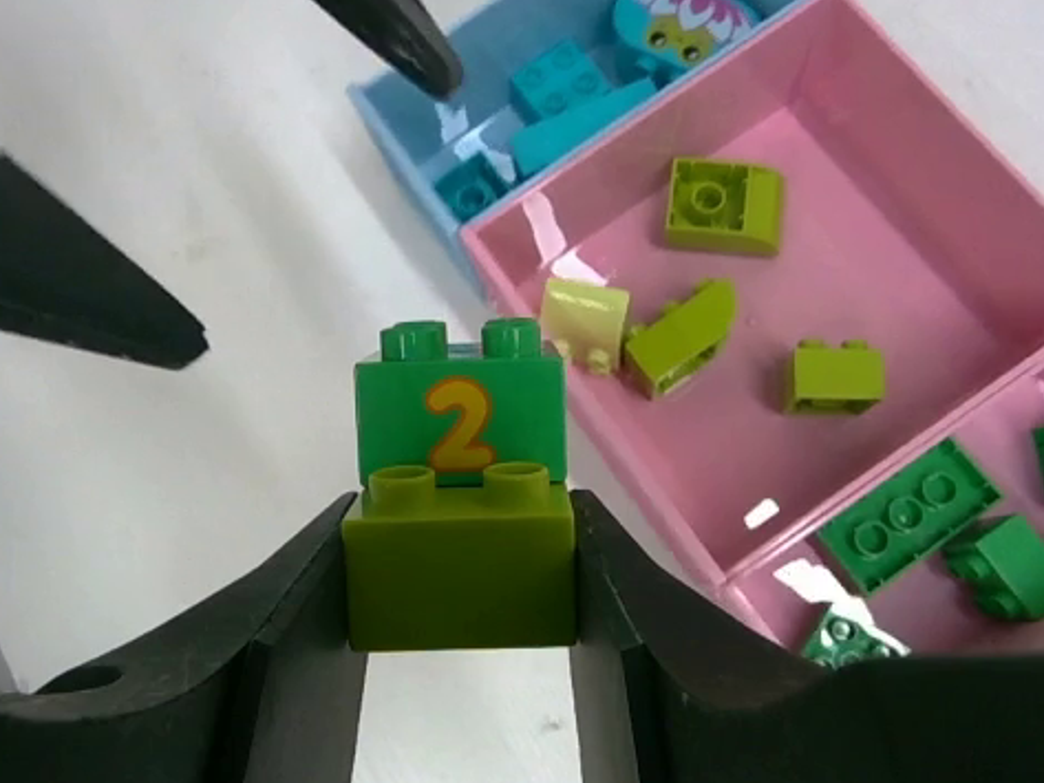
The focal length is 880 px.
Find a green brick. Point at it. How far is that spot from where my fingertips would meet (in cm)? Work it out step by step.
Where the fingertips would meet: pixel (470, 512), depth ≈ 14.9 cm
Green brick: pixel (449, 567), depth ≈ 12.0 cm
Ahead = object depth − fingertip depth = 12.0 − 14.9 = -2.9 cm
Right of the fingertips ≈ -0.2 cm
Down from the fingertips ≈ 0.4 cm
Straight-line distance = √(ahead² + right² + down²) = √((-2.9)² + (-0.2)² + 0.4²) = 2.9 cm
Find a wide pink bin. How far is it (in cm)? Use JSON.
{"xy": [921, 250], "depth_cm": 35.4}
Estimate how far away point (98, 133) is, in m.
0.423
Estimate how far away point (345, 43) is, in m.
0.418
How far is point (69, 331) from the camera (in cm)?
15.8
